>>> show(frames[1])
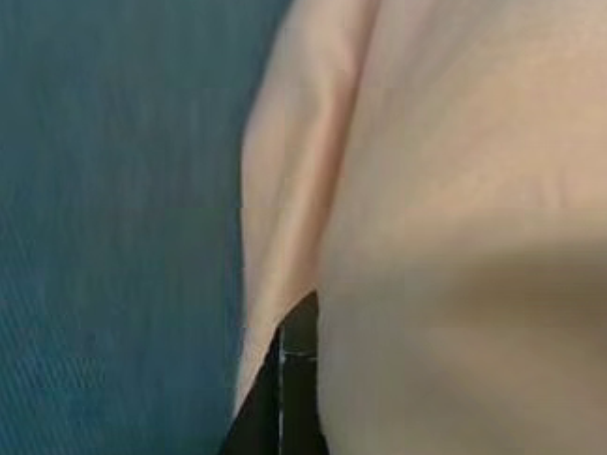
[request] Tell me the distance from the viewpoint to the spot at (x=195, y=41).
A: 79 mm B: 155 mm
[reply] B
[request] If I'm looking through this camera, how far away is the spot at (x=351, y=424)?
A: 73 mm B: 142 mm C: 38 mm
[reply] A
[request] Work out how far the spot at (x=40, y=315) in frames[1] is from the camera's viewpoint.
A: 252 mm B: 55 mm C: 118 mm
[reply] C
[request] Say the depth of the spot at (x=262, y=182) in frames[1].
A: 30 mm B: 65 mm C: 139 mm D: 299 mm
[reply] C
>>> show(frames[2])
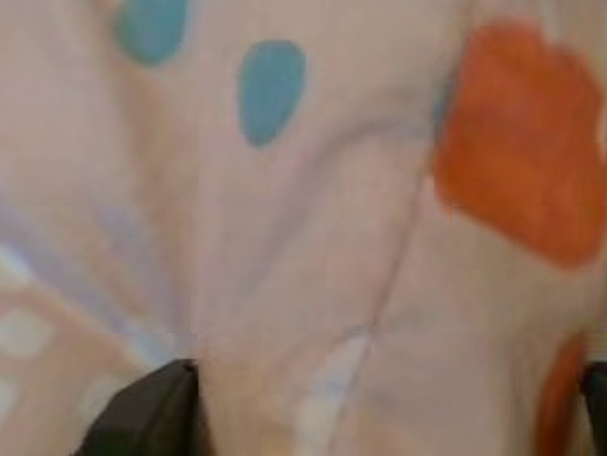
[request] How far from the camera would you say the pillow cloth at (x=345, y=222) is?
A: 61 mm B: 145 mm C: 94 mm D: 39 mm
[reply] C
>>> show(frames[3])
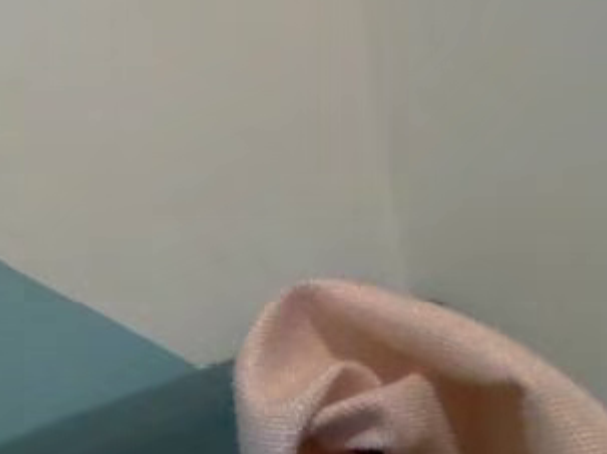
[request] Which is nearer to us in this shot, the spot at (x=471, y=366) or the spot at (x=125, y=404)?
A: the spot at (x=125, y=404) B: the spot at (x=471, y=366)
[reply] B
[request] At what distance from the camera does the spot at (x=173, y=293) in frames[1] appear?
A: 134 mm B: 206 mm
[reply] A
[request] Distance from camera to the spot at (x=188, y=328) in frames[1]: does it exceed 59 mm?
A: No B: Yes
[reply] B
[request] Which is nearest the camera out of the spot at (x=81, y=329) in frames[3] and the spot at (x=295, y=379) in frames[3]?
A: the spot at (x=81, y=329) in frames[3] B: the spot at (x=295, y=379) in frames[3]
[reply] B
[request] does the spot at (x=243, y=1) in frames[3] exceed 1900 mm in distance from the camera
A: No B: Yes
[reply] A
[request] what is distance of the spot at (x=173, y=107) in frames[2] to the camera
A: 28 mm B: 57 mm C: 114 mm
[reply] C
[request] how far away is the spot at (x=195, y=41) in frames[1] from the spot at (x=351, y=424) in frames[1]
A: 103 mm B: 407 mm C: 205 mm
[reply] A
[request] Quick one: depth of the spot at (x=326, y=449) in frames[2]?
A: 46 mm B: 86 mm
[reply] B
